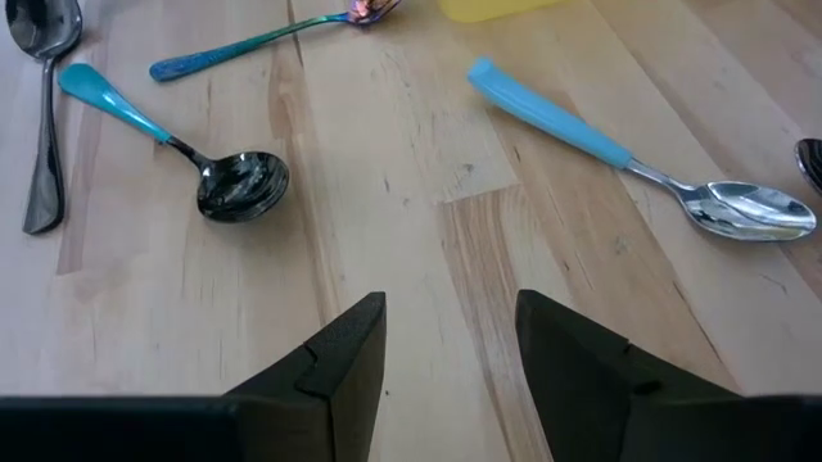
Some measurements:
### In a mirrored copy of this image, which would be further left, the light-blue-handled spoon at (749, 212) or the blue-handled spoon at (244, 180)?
the light-blue-handled spoon

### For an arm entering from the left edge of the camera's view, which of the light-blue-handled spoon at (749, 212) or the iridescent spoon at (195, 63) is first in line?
the iridescent spoon

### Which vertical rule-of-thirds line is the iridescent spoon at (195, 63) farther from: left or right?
right

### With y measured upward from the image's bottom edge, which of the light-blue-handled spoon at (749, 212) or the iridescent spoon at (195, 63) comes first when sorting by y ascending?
the light-blue-handled spoon

